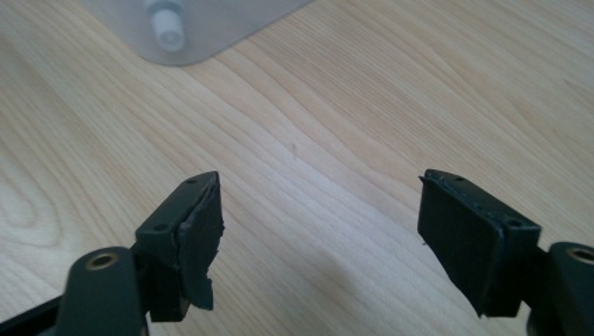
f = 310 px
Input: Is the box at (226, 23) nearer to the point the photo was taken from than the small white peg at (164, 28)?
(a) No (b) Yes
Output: (a)
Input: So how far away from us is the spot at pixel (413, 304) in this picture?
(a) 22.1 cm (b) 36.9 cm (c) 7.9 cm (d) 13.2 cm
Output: (d)
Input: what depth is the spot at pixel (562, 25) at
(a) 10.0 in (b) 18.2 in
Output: (a)
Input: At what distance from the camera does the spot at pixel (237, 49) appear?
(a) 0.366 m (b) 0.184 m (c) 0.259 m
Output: (b)
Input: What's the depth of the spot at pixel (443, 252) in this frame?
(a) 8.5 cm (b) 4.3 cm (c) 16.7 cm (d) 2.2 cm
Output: (a)
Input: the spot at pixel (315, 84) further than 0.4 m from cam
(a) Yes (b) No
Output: (b)
